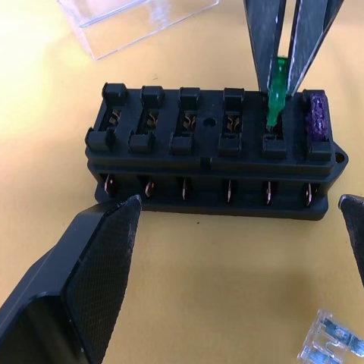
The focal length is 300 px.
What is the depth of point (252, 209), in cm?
12.4
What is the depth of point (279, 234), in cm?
12.5
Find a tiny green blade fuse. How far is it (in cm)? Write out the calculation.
Pixel: (277, 94)
Opposite edges: (273, 126), (281, 57)
Apparent size = √((281 - 273)² + (126 - 57)²) = 69 px
Real size ≈ 2.5 cm
Distance = focal length · real size / apparent size = 300 · 2.5 / 69 = 10.9 cm
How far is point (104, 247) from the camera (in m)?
0.072
